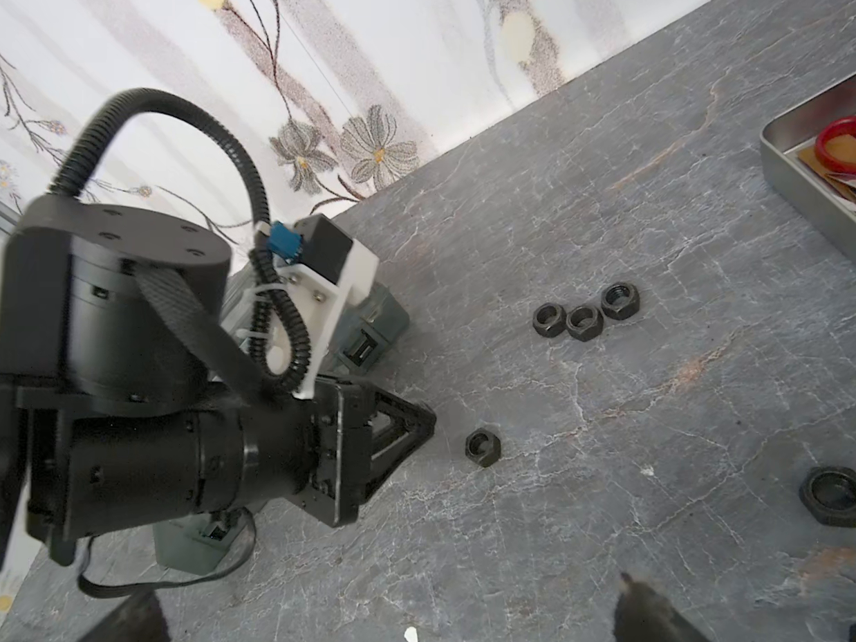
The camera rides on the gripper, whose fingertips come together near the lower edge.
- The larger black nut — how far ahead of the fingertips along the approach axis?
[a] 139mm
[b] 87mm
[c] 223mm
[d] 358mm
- [b]
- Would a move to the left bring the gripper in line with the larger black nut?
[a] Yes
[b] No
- [b]
